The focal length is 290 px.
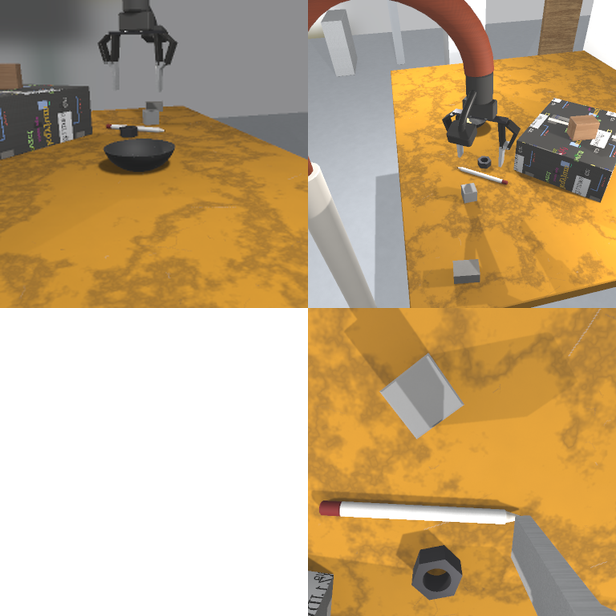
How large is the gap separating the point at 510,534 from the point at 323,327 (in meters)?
0.183

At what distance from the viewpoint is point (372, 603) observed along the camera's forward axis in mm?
224

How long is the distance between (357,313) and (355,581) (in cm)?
18.8

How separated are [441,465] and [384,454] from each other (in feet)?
0.128

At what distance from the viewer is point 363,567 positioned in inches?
8.38

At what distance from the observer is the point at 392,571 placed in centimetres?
21.6

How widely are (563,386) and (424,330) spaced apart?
0.091 metres

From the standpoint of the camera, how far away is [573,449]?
0.651 feet

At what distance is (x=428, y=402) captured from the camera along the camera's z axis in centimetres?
14.7

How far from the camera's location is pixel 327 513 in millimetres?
185

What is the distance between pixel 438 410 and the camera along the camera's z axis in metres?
0.149

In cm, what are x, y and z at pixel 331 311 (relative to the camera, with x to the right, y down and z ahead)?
(-7.4, -8.6, 15.6)

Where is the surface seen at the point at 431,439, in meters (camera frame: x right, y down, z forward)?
(-0.020, -0.015, 0.186)

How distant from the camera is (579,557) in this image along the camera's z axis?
227mm

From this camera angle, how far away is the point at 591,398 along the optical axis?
0.188 metres

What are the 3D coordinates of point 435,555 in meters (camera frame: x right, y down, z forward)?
(-0.019, 0.067, 0.202)
